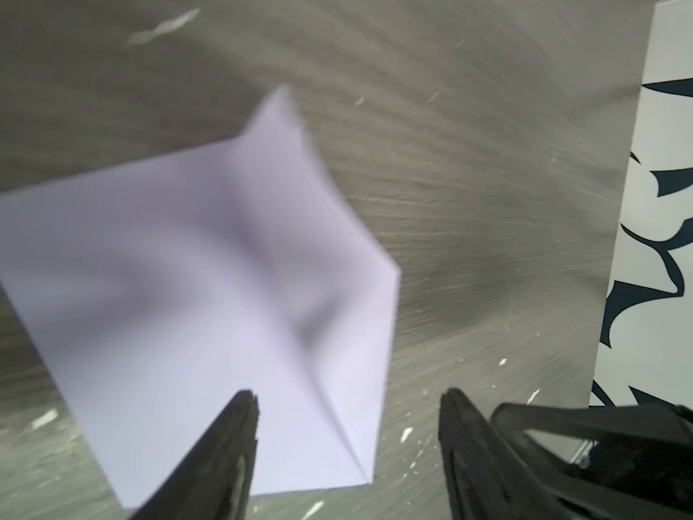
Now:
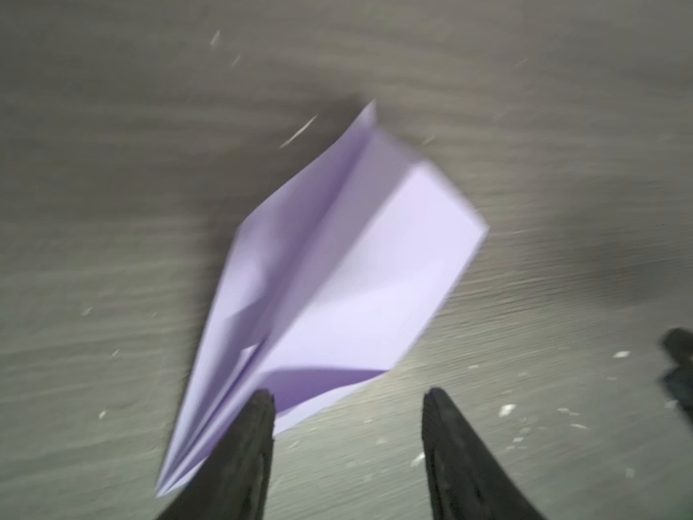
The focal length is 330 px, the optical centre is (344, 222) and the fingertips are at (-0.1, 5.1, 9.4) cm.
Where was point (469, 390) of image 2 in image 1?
[381, 414]
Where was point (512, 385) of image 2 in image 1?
[413, 406]
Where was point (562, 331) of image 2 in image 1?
[463, 342]
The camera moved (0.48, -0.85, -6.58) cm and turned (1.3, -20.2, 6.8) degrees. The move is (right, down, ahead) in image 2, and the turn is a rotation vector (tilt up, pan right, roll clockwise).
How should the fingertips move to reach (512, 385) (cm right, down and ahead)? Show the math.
Same point in image 1: (413, 406)
Lens distortion: small
Corrected for the turn = (413, 406) rotated by (-1.3, 20.2, -6.8) degrees = (580, 430)
Shift in x = 580 - 512 = 68 px
Pixels from centre = 580 - 344 = 236 px
Depth = (focal length × move right - pixels from centre × move ahead) / shift = (330 × 0.48 - 236 × (-6.58)) / 68 = (158.4 - (-1552.88)) / 68 = 1711.28 / 68 = 25.2 cm
Right of the camera ≈ 12.8 cm
Down from the camera ≈ 11.6 cm
Offset = (right, down, depth) - fingertips = (12.8, 11.6, 25.2) - (-0.1, 5.1, 9.4) = (12.9, 6.5, 15.8) cm
Between the fingers? no
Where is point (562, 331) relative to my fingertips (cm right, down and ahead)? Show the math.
Same point in image 1: (463, 342)
Lens distortion: small
Corrected for the turn = (463, 342) rotated by (-1.3, 20.2, -6.8) degrees = (642, 354)
Shift in x = 642 - 562 = 80 px
Pixels from centre = 642 - 344 = 298 px
Depth = (focal length × move right - pixels from centre × move ahead) / shift = (330 × 0.48 - 298 × (-6.58)) / 80 = (158.4 - (-1960.84)) / 80 = 2119.24 / 80 = 26.5 cm
Right of the camera ≈ 17.5 cm
Down from the camera ≈ 8.2 cm
Offset = (right, down, depth) - fingertips = (17.5, 8.2, 26.5) - (-0.1, 5.1, 9.4) = (17.6, 3.1, 17.1) cm
Between the fingers? no
